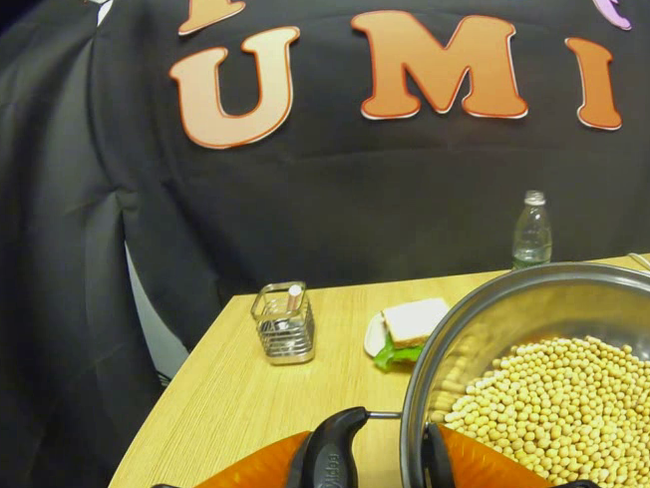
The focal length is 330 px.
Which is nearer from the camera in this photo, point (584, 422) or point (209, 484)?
point (209, 484)

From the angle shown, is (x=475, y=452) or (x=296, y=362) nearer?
(x=475, y=452)

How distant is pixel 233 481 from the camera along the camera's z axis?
76 mm

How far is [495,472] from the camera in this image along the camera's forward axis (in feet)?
0.227

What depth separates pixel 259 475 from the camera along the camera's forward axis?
82mm

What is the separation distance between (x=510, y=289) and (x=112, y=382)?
2.018ft

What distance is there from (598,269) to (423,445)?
0.603 feet

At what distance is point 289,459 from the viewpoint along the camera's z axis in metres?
0.096

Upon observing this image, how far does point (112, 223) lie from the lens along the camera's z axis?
0.505 m

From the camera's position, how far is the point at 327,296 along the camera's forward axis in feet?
1.323

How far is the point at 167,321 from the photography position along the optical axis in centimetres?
59.2

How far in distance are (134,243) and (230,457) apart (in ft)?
1.697

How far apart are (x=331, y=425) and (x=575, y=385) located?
17.0 cm

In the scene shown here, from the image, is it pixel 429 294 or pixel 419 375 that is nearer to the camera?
pixel 419 375

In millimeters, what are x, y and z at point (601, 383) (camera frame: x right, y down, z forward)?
(191, 107, 136)

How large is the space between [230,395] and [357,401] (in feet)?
0.370

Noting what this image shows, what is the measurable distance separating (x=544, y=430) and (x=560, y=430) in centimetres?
1.2

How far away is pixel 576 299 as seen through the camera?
17.2 centimetres

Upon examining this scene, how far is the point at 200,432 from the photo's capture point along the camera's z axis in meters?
0.198

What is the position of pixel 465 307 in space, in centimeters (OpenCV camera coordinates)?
(7.4, 3.8, 15.3)

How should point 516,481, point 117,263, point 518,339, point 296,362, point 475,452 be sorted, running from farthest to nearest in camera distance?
point 117,263, point 296,362, point 518,339, point 475,452, point 516,481

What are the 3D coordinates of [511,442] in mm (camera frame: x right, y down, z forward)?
(101, 125, 120)

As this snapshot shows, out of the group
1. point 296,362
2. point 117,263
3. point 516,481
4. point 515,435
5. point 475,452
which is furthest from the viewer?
point 117,263
